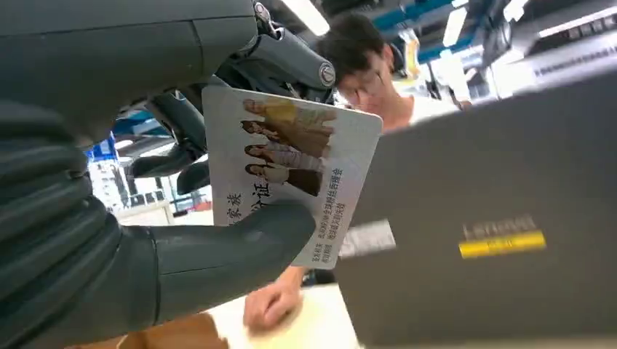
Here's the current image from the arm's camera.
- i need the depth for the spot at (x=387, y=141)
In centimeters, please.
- 30.6 cm
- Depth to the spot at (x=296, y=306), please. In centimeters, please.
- 54.5 cm
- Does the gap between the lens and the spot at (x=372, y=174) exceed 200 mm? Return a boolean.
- true
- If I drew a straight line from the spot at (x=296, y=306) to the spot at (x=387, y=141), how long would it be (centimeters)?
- 36.5 cm
